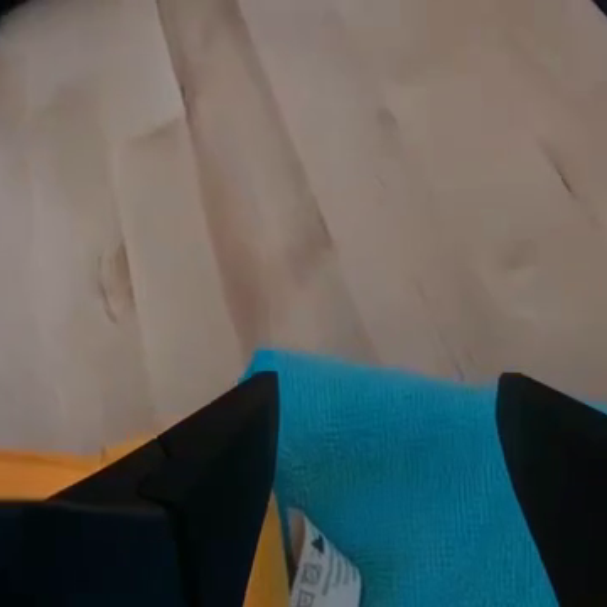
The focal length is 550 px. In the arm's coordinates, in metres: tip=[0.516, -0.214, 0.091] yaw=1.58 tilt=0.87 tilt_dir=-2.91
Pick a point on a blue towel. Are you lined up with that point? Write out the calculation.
Blue towel: pixel (395, 489)
Where the gripper would land if lowered straight down: (437, 464)
Gap right in the image ≈ -0.014 m
Gap up in the image ≈ -0.006 m
Image right, in the arm's axes = (cos(yaw), sin(yaw)) = (cos(1.58), sin(1.58)) = (-0.009, 1.000)
Image up, in the arm's axes = (-sin(yaw), cos(yaw)) = (-1.000, -0.009)
Move = gap right × image right + gap up × image up = -0.014 × (-0.009, 1.000) + (-0.006) × (-1.000, -0.009) = (0.006, -0.014) m
New position = tip + move = (0.516, -0.214) + (0.006, -0.014) = (0.522, -0.228) m
Length of the move = √(0.006² + (-0.014)²) = 0.015 m
Lined up (within 0.02 m)? 0.015 < 0.02, so yes
